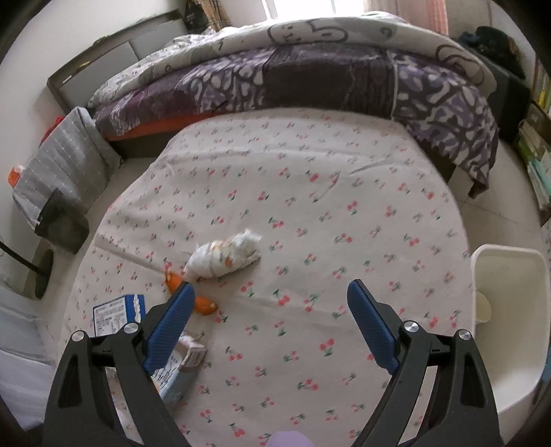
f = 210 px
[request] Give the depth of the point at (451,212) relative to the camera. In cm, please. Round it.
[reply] 19 cm
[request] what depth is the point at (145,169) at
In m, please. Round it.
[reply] 0.90 m
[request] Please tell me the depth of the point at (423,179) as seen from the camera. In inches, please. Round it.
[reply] 9 in
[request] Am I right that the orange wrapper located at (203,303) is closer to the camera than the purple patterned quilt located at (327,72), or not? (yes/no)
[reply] yes
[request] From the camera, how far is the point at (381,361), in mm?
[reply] 64 mm
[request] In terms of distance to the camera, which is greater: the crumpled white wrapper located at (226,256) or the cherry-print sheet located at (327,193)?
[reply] the cherry-print sheet
